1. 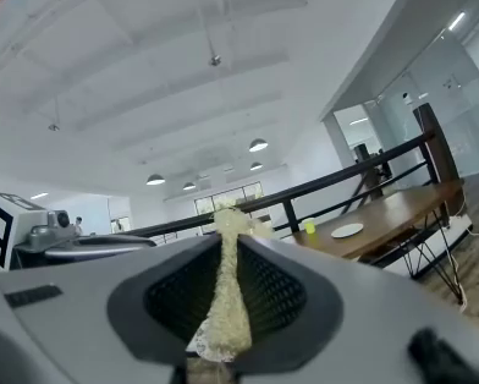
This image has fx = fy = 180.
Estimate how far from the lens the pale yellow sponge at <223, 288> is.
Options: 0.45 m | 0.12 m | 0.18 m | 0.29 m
0.12 m
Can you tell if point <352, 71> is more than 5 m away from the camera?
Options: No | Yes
No
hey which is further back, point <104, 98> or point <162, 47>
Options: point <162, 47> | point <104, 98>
point <104, 98>
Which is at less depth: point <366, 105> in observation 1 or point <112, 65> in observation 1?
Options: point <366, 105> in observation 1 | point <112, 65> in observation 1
point <112, 65> in observation 1
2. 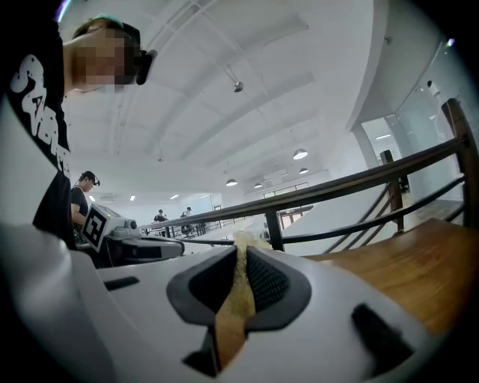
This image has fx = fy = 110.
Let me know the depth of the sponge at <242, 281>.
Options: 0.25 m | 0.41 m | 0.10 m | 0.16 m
0.10 m
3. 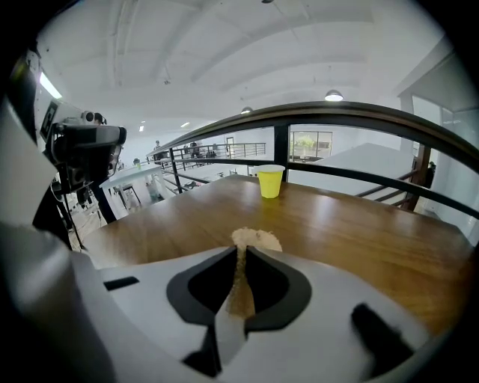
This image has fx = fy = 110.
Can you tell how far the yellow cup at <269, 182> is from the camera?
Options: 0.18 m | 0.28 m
0.28 m
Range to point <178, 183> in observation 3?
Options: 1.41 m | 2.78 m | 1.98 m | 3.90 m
1.41 m
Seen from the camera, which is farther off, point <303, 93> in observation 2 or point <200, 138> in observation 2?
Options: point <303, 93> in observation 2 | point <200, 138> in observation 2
point <200, 138> in observation 2
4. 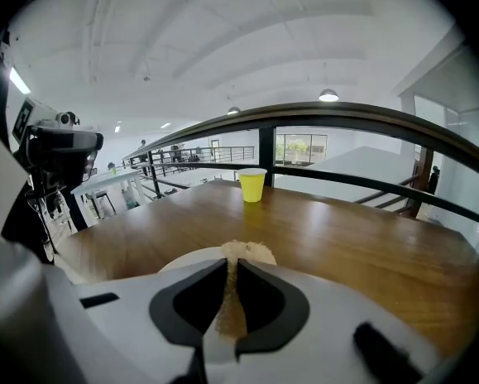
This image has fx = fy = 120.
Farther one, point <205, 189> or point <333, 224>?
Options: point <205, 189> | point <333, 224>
point <205, 189>
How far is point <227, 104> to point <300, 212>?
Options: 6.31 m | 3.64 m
6.31 m
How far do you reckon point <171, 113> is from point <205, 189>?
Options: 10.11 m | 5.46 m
5.46 m
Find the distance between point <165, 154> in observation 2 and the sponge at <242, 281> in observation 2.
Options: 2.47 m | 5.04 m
5.04 m
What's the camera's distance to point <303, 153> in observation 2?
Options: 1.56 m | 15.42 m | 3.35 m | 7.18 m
3.35 m
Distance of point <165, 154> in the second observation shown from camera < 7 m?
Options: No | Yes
Yes
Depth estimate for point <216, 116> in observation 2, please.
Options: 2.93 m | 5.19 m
2.93 m
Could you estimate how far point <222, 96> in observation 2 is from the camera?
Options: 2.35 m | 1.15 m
2.35 m
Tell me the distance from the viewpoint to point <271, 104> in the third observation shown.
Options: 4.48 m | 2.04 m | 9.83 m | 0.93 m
4.48 m
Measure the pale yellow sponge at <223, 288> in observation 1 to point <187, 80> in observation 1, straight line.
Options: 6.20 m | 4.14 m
4.14 m
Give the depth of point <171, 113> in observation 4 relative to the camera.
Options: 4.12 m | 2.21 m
4.12 m
